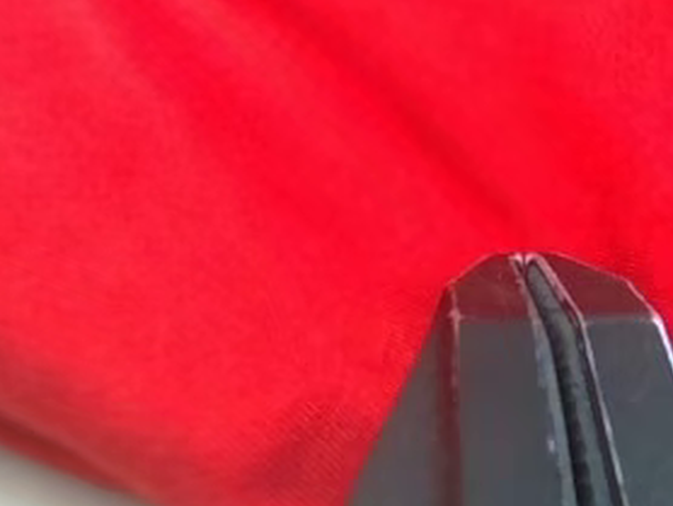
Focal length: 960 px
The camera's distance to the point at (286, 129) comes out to 11.0 cm.
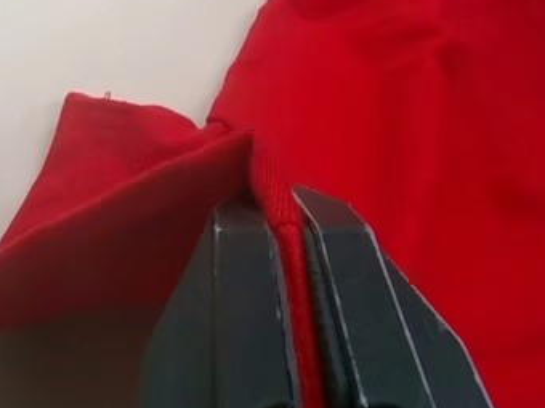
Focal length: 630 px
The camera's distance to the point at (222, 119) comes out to 20.0 cm.
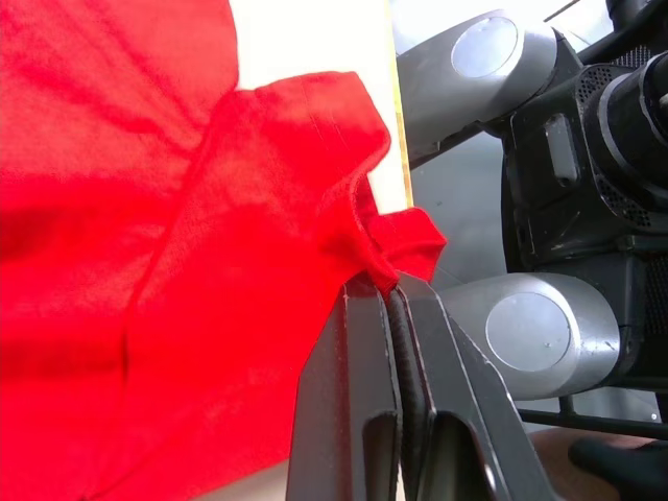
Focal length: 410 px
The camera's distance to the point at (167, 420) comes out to 11.5 cm.
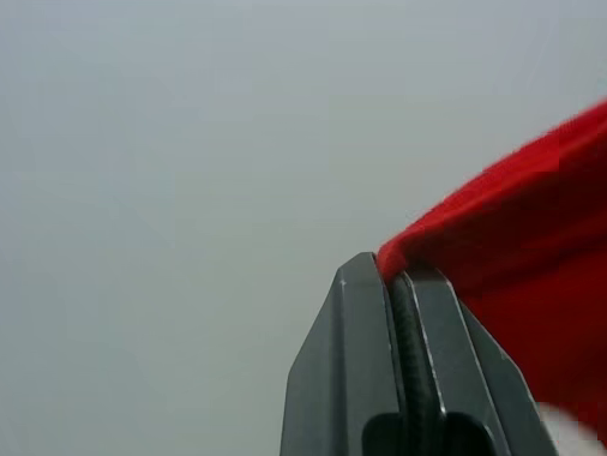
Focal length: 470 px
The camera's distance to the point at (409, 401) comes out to 6.5 cm.
